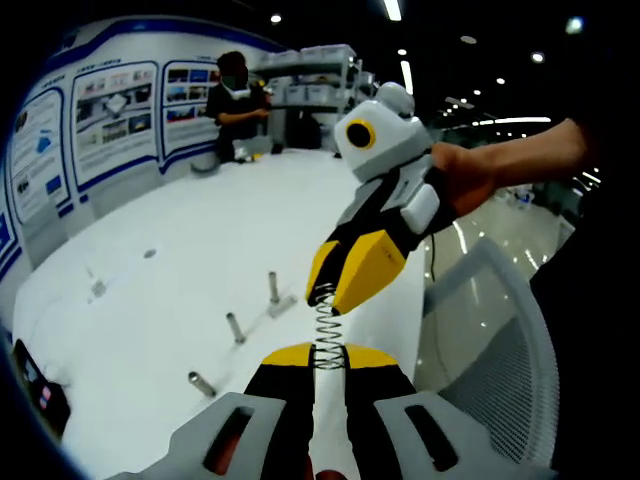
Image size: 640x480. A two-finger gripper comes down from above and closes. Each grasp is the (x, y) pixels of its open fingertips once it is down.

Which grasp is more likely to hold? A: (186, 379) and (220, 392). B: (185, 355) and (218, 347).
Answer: A

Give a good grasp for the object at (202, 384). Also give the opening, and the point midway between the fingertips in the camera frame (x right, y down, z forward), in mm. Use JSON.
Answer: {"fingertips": [[194, 396], [211, 375]], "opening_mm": 37, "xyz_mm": [-138, 162, 174]}

